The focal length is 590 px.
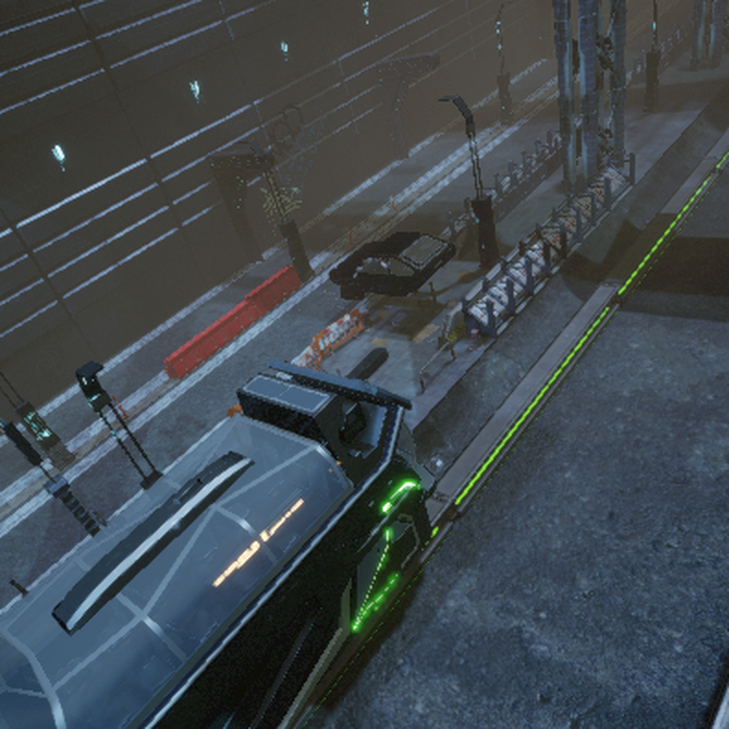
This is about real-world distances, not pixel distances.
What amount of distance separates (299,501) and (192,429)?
34.8 ft

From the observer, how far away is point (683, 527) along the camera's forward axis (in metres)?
12.3

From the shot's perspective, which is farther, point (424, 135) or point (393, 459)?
point (424, 135)

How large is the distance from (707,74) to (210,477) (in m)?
35.0

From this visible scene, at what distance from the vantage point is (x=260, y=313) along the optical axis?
23479mm

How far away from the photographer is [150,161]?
79.9ft

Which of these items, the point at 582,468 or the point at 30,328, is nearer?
the point at 582,468

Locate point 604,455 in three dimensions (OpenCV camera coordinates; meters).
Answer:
(5.89, 2.32, 14.55)

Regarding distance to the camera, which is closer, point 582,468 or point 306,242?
point 582,468

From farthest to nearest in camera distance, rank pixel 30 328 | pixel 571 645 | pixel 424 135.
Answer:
pixel 424 135, pixel 30 328, pixel 571 645

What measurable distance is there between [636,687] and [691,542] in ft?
11.5

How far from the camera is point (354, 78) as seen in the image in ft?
105

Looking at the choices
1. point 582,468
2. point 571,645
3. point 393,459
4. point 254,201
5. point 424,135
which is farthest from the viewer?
point 424,135

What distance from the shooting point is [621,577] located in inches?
462

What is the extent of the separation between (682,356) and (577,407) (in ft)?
11.2

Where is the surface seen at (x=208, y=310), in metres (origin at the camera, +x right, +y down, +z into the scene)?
(-6.73, -2.20, 25.54)

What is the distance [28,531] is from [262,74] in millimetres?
21767

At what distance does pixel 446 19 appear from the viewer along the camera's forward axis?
36.9 meters

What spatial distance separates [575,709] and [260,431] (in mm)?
7406

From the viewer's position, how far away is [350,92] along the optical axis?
32000 millimetres

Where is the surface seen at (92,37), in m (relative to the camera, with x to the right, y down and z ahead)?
(-9.73, -11.47, 22.20)

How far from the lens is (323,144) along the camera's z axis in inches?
1225

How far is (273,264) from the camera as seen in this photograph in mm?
27821
